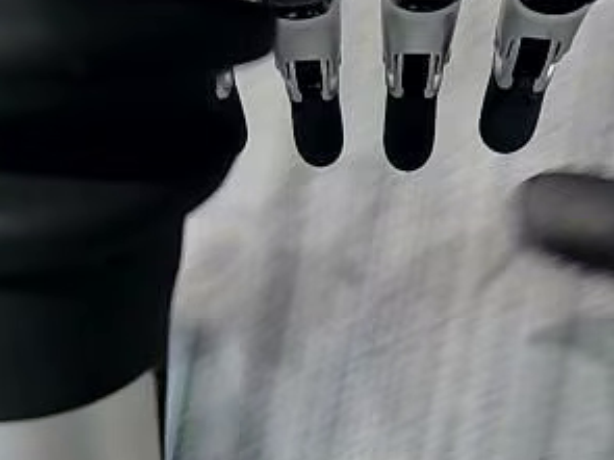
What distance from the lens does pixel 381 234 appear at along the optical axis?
0.506 meters

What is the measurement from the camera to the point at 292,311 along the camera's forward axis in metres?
0.522

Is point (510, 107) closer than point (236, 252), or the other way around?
point (510, 107)

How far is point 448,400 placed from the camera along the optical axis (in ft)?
1.537

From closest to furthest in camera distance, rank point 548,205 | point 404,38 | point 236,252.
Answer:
1. point 404,38
2. point 548,205
3. point 236,252

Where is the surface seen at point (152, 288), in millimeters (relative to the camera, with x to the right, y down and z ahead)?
(-16, 6, 69)

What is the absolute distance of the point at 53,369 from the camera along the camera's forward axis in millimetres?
63

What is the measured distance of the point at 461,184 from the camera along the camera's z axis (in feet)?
1.609

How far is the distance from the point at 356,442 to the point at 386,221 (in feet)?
0.562

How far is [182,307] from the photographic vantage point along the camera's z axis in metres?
0.558

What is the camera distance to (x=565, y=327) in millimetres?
450

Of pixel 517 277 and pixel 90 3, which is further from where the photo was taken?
pixel 517 277

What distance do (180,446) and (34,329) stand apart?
0.517 m

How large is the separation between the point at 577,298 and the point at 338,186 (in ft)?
0.650

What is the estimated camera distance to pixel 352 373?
497 millimetres

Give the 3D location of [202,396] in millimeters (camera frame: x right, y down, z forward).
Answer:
(-87, 138, 538)

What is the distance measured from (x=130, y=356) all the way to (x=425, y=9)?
0.101 meters

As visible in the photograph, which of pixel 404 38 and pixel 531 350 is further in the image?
pixel 531 350

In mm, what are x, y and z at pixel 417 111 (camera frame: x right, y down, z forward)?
(29, -30, 174)

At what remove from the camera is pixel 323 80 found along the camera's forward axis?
16.6 centimetres

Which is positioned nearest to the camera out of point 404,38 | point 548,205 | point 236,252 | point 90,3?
point 90,3

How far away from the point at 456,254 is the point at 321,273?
107mm

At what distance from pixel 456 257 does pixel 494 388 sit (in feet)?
0.328
